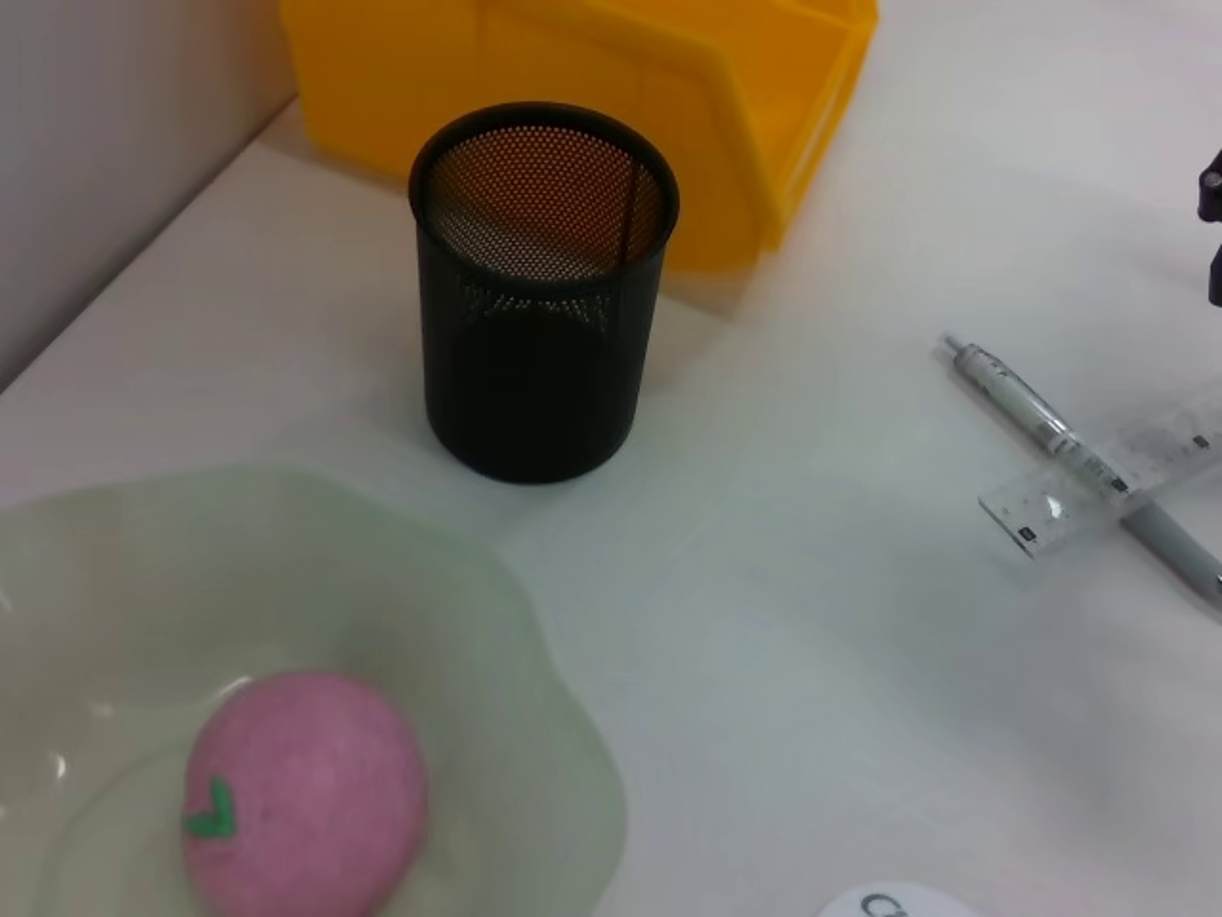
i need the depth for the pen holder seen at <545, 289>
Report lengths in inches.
roughly 13.1 inches
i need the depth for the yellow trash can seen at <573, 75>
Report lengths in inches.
roughly 16.3 inches
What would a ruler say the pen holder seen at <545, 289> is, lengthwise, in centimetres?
roughly 12.8 centimetres
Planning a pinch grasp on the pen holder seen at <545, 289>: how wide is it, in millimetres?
roughly 76 millimetres
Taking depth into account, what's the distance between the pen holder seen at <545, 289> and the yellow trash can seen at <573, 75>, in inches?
roughly 4.6 inches
